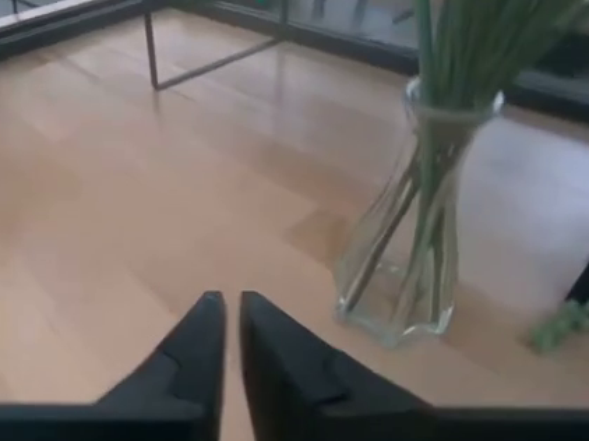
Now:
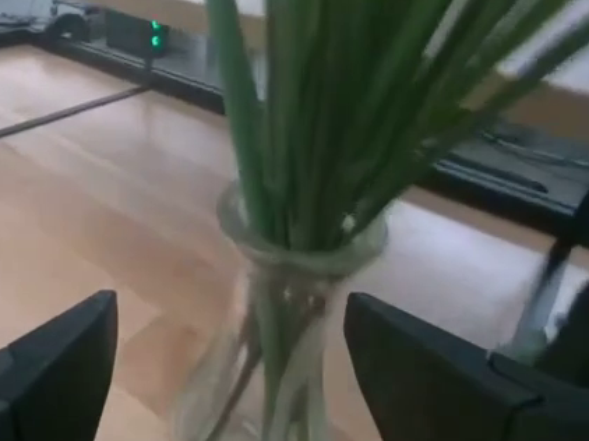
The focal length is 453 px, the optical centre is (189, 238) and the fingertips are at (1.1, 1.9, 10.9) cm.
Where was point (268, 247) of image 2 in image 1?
[431, 109]
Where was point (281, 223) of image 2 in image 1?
[441, 94]
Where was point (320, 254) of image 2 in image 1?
[463, 111]
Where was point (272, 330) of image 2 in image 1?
[429, 167]
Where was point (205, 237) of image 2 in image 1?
[345, 156]
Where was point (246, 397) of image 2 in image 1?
[399, 231]
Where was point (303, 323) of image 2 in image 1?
[449, 161]
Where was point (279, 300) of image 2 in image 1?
[434, 147]
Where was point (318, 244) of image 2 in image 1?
[463, 105]
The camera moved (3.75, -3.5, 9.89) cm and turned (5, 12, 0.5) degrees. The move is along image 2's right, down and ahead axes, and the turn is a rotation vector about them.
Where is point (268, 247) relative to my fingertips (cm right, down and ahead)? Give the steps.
Match in image 1: (431, 109)
Lens distortion: small
With the camera's turn undone = (431, 109) rotated by (-5, -12, -0.5) degrees = (316, 158)
Parallax in y = 158 - 247 = -89 px
Pixels from centre = 158 - 238 = -80 px
Depth = (focal length * move down - pixels from centre * move ahead) / parallax = (453 * (-3.5) - (-80) * 9.89) / (-89) = (-1585.5 - (-791.2)) / (-89) = -794.3 / (-89) = 8.9 cm
Right of the camera = (x - centre x) * depth / focal length = (268 - 189) * 8.9 / 453 = 1.6 cm
Down from the camera = (y - centre y) * depth / focal length = (247 - 238) * 8.9 / 453 = 0.2 cm
From the fingertips = (right, down, depth) - fingertips = (1.6, 0.2, 8.9) - (1.1, 1.9, 10.9) = (0.5, -1.7, -2.0) cm
Between the fingers? no
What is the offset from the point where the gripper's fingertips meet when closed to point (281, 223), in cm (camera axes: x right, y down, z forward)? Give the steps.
Match in image 1: (441, 94)
Lens distortion: small
With the camera's turn undone = (441, 94) rotated by (-5, -12, -0.5) degrees = (323, 145)
Parallax in y = 145 - 223 = -78 px
Pixels from centre = 145 - 238 = -93 px
Depth = (focal length * move down - pixels from centre * move ahead) / parallax = (453 * (-3.5) - (-93) * 9.89) / (-78) = (-1585.5 - (-919.77)) / (-78) = -665.73 / (-78) = 8.5 cm
Right of the camera = (x - centre x) * depth / focal length = (281 - 189) * 8.5 / 453 = 1.7 cm
Down from the camera = (y - centre y) * depth / focal length = (223 - 238) * 8.5 / 453 = -0.3 cm
From the fingertips = (right, down, depth) - fingertips = (1.7, -0.3, 8.5) - (1.1, 1.9, 10.9) = (0.6, -2.2, -2.4) cm
Between the fingers? no
